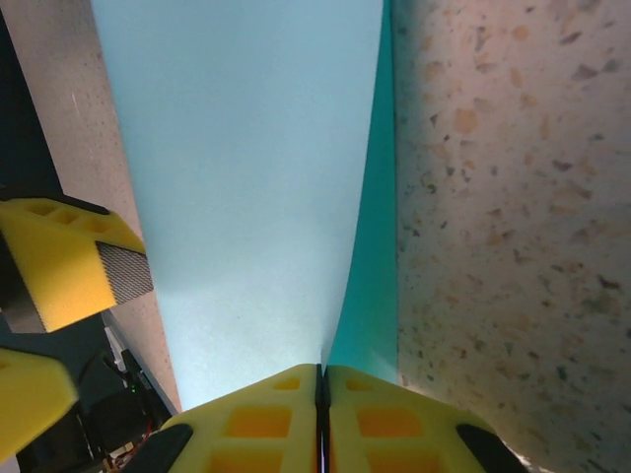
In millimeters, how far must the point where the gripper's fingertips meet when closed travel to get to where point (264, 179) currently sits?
52

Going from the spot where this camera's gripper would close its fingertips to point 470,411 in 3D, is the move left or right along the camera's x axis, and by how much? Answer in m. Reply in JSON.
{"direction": "right", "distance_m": 0.032}

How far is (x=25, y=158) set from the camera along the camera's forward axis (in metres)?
0.621

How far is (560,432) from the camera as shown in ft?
0.221

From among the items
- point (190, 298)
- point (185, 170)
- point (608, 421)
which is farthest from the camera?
point (190, 298)

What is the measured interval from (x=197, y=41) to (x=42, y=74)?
0.433 m

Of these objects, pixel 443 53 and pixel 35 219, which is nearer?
pixel 443 53

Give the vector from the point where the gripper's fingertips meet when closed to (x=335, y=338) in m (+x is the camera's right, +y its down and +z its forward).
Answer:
(0.004, -0.008, 0.010)

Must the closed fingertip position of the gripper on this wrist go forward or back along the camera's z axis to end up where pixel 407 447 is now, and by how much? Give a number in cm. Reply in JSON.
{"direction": "back", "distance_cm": 3.6}

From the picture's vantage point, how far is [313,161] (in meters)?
0.087

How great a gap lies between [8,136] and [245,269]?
69.9 centimetres

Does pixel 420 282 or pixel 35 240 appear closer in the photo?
pixel 420 282

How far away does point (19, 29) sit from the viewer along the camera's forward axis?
442 mm

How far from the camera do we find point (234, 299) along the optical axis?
119mm

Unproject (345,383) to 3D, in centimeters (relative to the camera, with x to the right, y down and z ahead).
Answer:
(0.6, 2.9, 7.9)

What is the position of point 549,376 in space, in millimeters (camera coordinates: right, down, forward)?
(40, 24, 66)

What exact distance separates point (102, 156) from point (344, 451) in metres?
0.312

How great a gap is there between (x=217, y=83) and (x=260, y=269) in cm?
5.0

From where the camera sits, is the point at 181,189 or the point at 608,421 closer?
the point at 608,421

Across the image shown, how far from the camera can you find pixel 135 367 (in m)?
0.519

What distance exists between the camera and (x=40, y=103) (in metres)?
0.506

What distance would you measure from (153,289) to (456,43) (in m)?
0.136

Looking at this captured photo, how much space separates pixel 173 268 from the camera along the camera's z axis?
13.0cm

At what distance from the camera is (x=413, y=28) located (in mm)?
66

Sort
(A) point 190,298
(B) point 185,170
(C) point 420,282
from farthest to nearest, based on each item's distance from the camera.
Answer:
(A) point 190,298 → (B) point 185,170 → (C) point 420,282

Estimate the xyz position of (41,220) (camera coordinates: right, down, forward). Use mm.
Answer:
(-102, -8, 142)
